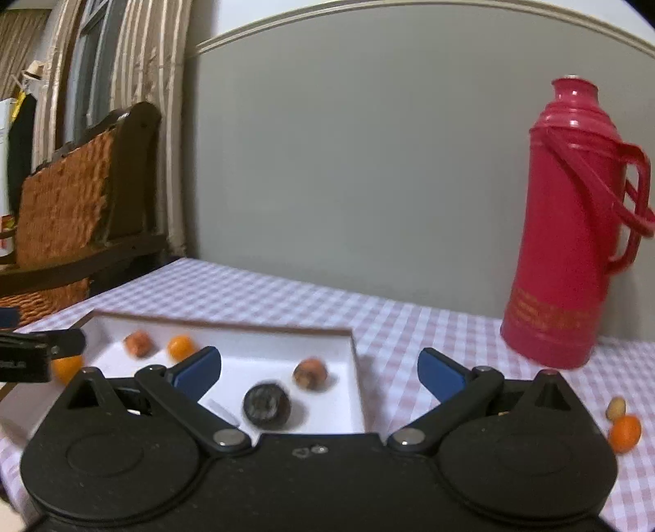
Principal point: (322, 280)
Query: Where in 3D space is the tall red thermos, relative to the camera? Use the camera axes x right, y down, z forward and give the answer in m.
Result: (0.273, -0.052, 0.252)
